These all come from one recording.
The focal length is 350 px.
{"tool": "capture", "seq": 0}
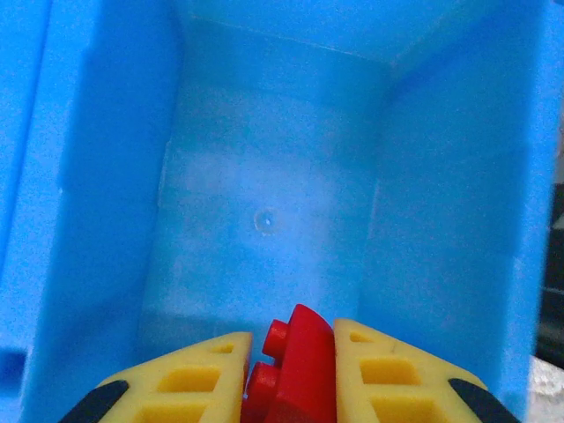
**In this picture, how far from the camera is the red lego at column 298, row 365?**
Roughly 2.9 inches.

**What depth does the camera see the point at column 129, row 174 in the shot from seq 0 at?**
Its depth is about 5.4 inches.

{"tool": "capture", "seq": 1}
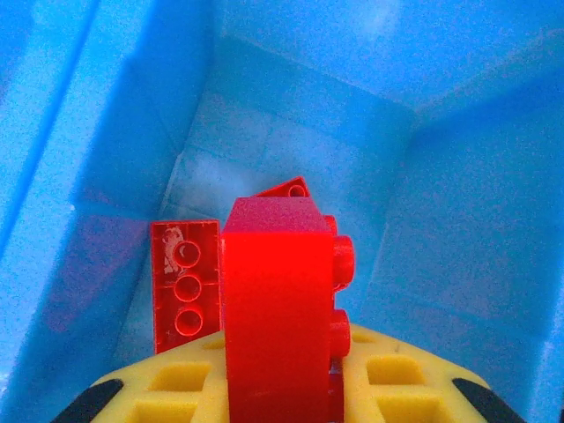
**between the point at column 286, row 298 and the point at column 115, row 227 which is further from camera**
The point at column 115, row 227 sits farther back.

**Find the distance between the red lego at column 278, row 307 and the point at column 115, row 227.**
Roughly 3.0 inches.

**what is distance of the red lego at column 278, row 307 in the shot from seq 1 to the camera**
It's 2.4 inches away.

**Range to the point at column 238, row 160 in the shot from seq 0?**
About 7.9 inches from the camera.

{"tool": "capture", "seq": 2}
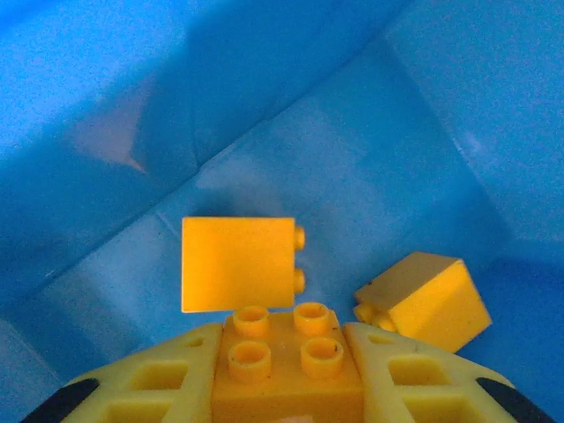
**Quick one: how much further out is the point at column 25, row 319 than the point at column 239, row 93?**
1.9 inches more distance.

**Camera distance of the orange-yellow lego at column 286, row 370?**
The orange-yellow lego at column 286, row 370 sits about 2.8 inches away.

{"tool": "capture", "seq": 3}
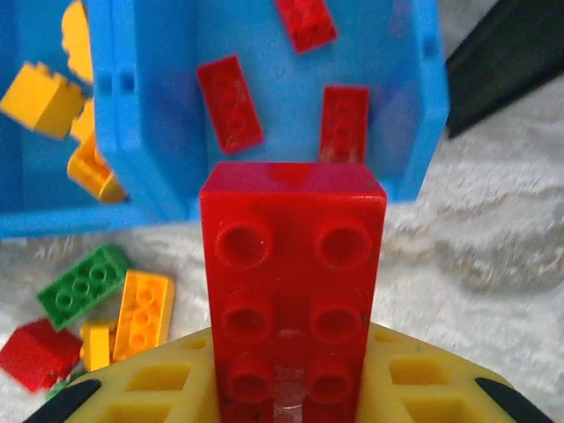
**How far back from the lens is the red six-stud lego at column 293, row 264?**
2.4 inches.

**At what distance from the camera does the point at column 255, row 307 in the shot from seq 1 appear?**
Roughly 2.4 inches from the viewpoint.

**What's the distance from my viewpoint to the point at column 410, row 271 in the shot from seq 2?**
The camera is 6.0 inches from the point at column 410, row 271 in the shot from seq 2.

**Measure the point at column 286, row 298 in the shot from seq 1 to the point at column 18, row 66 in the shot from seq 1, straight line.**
Looks like 3.0 inches.

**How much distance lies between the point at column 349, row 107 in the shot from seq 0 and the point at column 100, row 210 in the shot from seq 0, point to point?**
My estimate is 6.1 inches.

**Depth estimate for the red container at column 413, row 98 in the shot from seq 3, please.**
It's about 6.5 inches away.

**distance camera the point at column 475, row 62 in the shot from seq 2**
The point at column 475, row 62 in the shot from seq 2 sits about 5.4 inches away.

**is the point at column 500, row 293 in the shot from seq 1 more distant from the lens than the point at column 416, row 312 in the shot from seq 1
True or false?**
false

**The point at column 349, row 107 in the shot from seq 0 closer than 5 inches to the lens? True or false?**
false

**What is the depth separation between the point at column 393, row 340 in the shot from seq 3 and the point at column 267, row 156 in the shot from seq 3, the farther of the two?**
The point at column 267, row 156 in the shot from seq 3 sits 7.4 inches further back.

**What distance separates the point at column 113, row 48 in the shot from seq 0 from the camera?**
About 4.1 inches from the camera.

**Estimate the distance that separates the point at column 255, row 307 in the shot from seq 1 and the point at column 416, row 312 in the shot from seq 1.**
~5.1 inches

